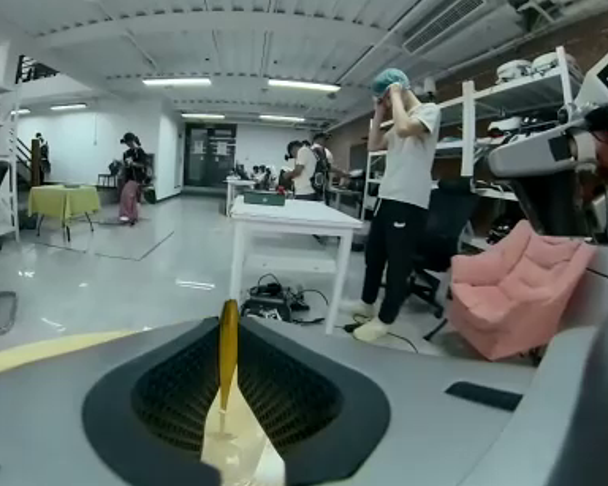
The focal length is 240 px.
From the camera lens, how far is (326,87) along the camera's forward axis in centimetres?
383.6

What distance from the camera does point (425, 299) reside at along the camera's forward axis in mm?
2199

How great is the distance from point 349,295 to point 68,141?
643.4 cm

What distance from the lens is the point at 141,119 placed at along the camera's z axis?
393.8 cm

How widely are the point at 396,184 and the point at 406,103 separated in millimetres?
542

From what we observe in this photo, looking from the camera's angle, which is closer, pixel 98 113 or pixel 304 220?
pixel 304 220

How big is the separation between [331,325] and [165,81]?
4.572m

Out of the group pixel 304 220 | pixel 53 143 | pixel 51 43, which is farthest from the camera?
pixel 53 143

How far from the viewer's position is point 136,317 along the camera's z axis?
4.379ft

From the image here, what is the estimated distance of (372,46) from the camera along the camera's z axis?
3.024 metres

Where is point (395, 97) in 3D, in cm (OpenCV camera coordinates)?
(59.7, -84.0, 132.4)

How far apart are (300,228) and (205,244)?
2215mm

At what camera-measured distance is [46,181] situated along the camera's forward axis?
3478 mm

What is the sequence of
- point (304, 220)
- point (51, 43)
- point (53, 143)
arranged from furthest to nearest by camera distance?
point (53, 143) > point (51, 43) > point (304, 220)

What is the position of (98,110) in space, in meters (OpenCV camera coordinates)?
(-4.397, -2.953, 3.461)

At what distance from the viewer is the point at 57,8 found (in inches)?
38.45

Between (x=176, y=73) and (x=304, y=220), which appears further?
(x=176, y=73)

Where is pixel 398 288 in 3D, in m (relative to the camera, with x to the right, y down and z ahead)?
(0.630, 0.307, 1.655)

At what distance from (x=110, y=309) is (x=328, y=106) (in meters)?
5.543

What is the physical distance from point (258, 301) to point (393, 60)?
13.445 feet

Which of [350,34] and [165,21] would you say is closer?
[165,21]

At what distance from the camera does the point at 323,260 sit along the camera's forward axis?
1.296 metres

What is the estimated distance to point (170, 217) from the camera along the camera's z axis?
158.62 inches
